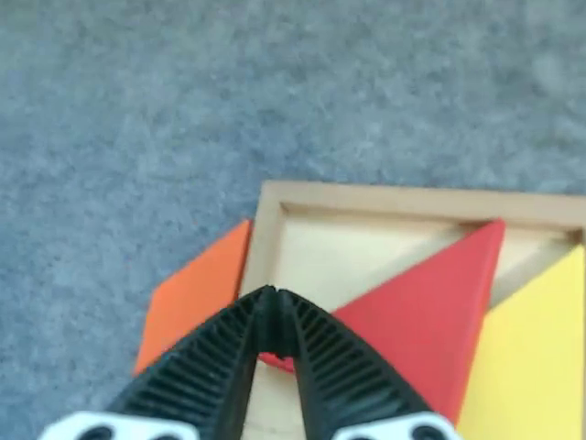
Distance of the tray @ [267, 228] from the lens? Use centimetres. Roughly 16.0 centimetres.
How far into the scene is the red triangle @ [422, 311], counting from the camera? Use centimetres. Roughly 13.1 centimetres.
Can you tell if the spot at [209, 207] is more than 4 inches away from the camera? Yes.
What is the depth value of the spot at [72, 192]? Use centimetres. Roughly 20.7 centimetres.
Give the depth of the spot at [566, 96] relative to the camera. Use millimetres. Roughly 149 millimetres.
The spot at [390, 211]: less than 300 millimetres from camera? Yes.
